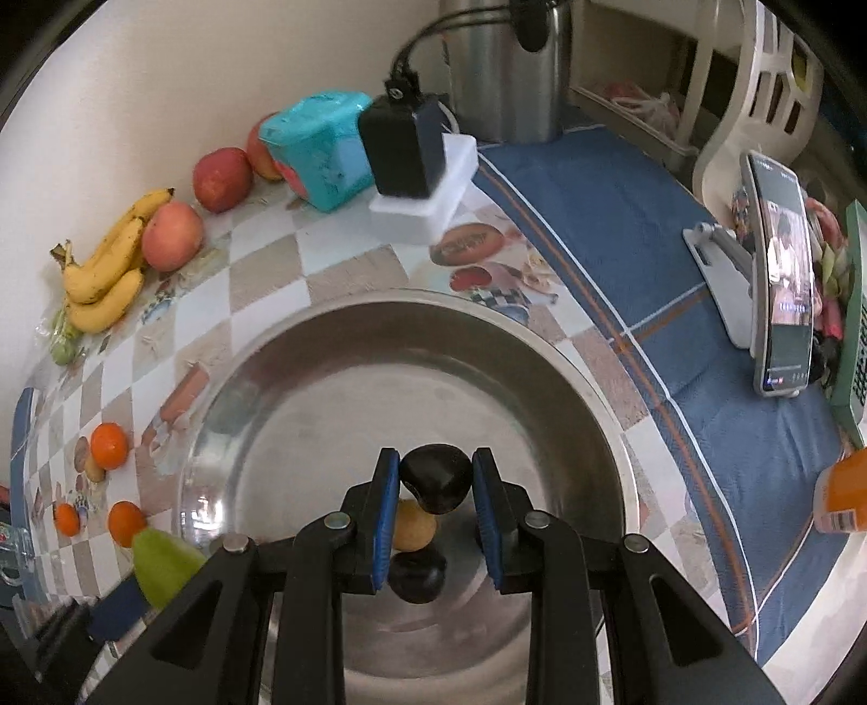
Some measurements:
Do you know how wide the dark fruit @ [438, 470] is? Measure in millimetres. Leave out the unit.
24
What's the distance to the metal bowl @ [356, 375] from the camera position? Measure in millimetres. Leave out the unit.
183
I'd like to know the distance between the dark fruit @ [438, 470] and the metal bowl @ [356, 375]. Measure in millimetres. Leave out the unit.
89
